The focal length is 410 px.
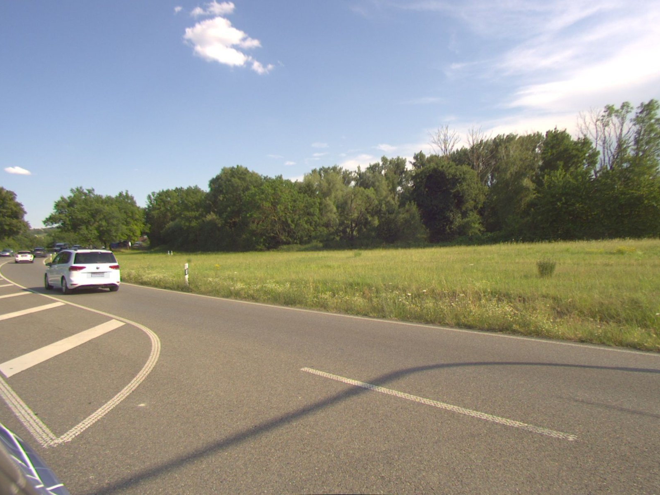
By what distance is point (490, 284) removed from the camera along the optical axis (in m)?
9.88

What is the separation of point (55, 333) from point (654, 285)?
12.1 meters

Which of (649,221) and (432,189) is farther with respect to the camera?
(432,189)

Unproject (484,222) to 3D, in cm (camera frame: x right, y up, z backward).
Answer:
(2331, 367, -6084)

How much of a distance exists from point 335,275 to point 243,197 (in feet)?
210

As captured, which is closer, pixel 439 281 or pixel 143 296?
pixel 439 281

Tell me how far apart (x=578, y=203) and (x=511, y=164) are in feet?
36.9

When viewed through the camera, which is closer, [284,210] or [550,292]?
[550,292]

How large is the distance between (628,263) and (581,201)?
32322 millimetres

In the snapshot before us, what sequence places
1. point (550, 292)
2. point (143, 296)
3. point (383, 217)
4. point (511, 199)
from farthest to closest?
point (383, 217), point (511, 199), point (143, 296), point (550, 292)

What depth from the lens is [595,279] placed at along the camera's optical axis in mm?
10220

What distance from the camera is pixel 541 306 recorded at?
833 centimetres

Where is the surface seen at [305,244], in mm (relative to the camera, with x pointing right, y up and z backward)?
(-4395, 506, -76510)

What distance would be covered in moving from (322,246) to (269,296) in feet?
176

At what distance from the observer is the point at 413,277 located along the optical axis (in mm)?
12446

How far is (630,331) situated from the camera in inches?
267

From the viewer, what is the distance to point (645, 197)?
3604 centimetres

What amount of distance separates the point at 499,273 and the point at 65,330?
36.8 feet

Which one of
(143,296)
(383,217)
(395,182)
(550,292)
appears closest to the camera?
(550,292)

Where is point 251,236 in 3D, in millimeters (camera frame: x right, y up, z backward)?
(-14640, 1938, -78232)

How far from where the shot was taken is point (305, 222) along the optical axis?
255 ft

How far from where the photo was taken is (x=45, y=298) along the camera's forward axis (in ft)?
48.3

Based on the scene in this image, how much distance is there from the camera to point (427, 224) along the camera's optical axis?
5985 cm
